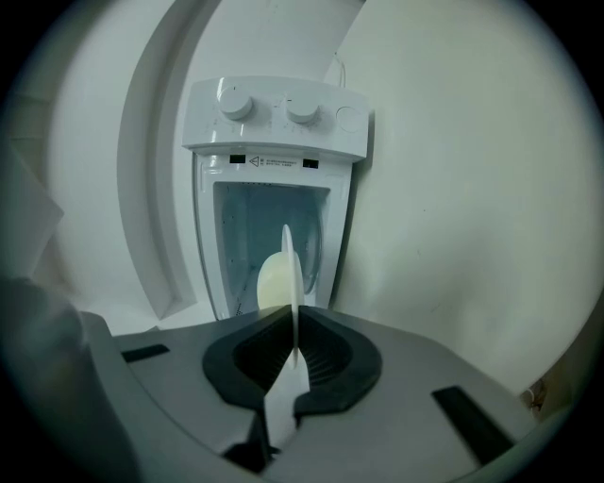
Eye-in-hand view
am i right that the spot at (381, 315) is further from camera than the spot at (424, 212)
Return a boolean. true
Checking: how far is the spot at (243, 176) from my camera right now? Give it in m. 0.181
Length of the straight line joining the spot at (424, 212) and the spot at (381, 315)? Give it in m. 0.136
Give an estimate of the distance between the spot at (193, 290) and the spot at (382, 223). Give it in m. 0.822
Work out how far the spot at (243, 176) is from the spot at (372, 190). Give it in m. 0.181
